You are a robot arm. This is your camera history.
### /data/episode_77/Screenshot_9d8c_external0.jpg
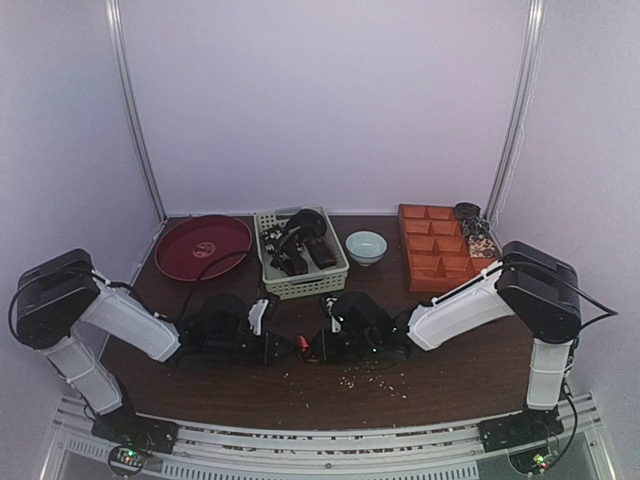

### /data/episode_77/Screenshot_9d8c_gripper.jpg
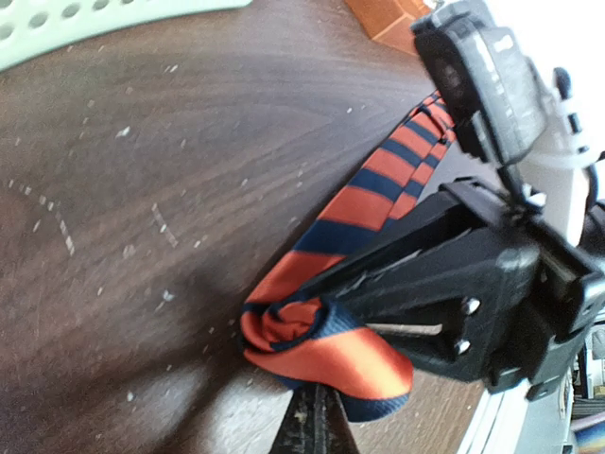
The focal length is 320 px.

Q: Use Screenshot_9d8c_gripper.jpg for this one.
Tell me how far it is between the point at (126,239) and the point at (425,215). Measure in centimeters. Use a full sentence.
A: The actual distance between the point at (126,239) and the point at (425,215) is close to 11.9cm.
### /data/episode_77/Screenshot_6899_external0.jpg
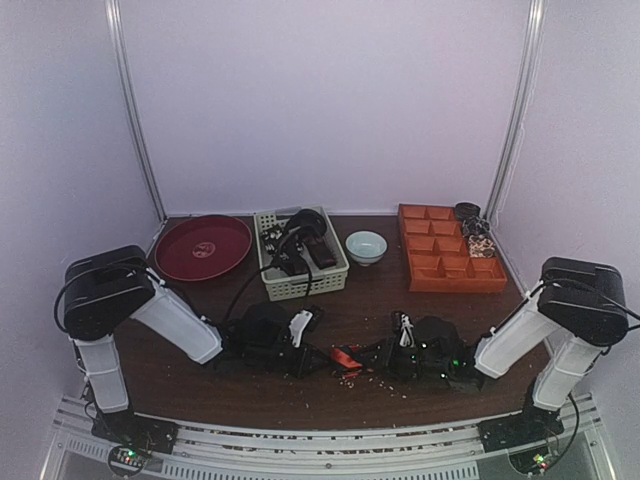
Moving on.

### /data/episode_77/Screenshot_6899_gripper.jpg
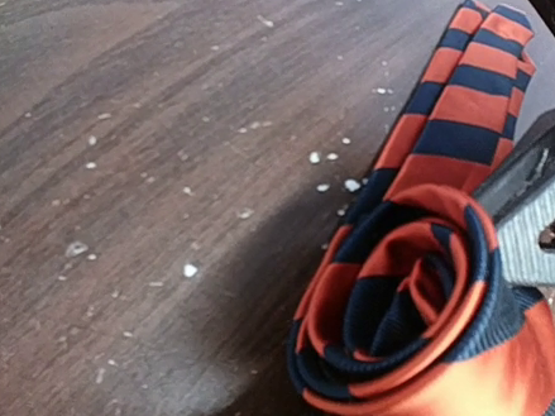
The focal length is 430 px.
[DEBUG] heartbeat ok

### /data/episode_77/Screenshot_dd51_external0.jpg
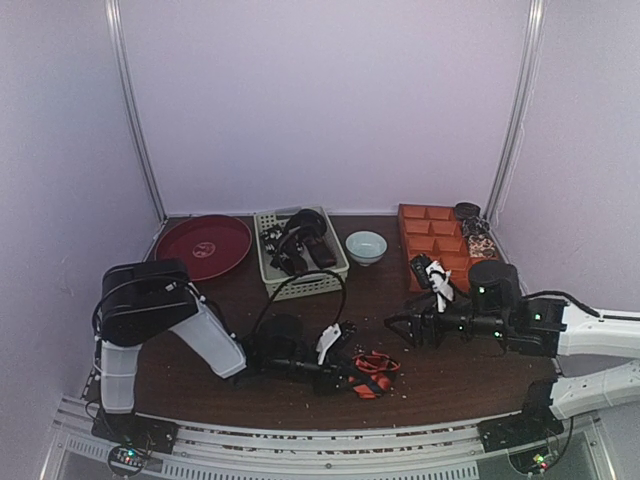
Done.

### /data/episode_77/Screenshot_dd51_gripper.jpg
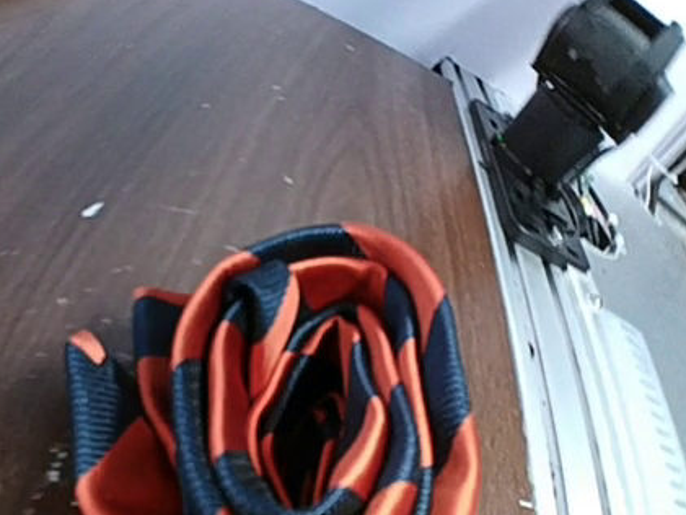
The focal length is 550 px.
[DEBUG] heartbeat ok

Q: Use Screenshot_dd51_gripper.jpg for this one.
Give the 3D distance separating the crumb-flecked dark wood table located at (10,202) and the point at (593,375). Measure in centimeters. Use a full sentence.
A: Between the crumb-flecked dark wood table located at (10,202) and the point at (593,375), the distance is 27.0cm.
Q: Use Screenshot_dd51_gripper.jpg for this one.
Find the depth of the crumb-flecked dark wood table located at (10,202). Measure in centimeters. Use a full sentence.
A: The distance between the camera and the crumb-flecked dark wood table located at (10,202) comes out to 15.4cm.
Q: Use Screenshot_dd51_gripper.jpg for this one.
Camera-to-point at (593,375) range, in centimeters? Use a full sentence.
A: Measured from the camera, the point at (593,375) is 25.8cm away.
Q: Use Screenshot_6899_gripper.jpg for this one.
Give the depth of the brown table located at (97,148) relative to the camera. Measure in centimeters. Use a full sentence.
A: The estimated depth of the brown table located at (97,148) from the camera is 10.0cm.
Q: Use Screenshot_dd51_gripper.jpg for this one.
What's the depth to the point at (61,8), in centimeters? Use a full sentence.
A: Seen from the camera, the point at (61,8) lies at a depth of 25.5cm.
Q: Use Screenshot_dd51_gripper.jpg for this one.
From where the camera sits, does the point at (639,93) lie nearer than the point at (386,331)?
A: No
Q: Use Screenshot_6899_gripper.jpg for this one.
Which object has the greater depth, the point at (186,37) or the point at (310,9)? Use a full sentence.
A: As for the point at (186,37) and the point at (310,9), the farther away is the point at (310,9).
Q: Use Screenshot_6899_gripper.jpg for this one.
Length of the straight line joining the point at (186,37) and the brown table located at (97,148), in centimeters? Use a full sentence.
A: The distance from the point at (186,37) to the brown table located at (97,148) is 4.8cm.
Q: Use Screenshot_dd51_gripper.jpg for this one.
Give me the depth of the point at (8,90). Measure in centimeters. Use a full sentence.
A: The distance from the camera to the point at (8,90) is 19.0cm.
